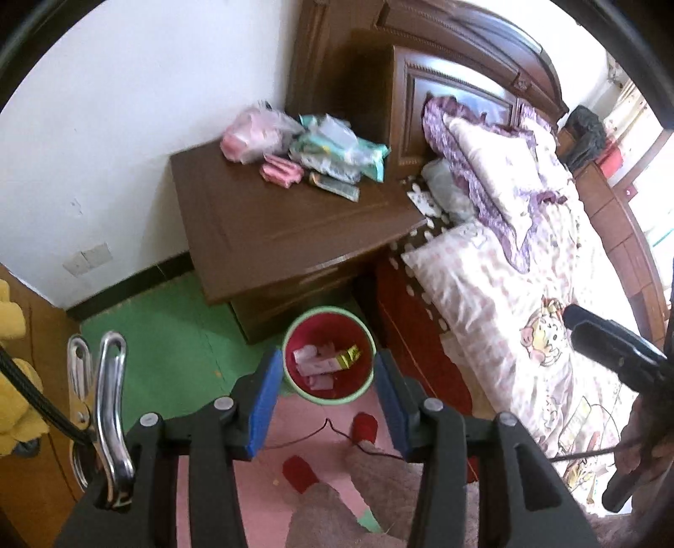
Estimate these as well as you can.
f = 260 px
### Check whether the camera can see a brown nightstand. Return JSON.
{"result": true}

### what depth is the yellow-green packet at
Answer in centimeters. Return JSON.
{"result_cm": 71}

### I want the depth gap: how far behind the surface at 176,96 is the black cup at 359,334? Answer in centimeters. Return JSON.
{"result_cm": null}

